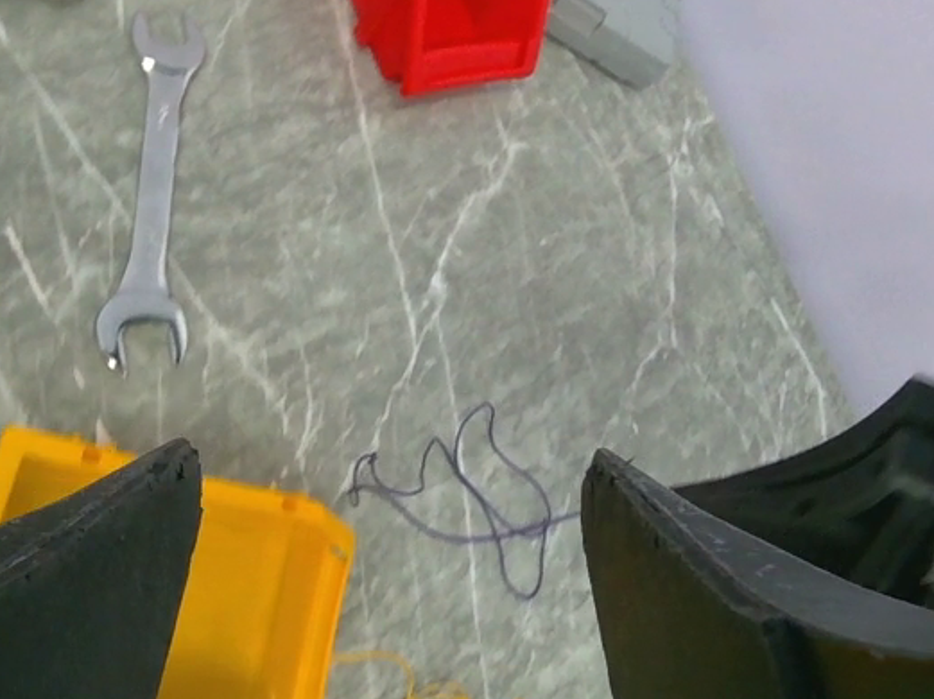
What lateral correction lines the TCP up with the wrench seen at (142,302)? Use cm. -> 14.7 cm left
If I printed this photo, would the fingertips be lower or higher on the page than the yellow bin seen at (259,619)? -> higher
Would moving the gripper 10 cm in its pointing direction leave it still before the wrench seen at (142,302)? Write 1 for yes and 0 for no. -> 1
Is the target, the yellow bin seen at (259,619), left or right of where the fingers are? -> left
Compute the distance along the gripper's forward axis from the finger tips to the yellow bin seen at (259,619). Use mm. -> 74 mm
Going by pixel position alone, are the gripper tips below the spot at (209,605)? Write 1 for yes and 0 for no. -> 0
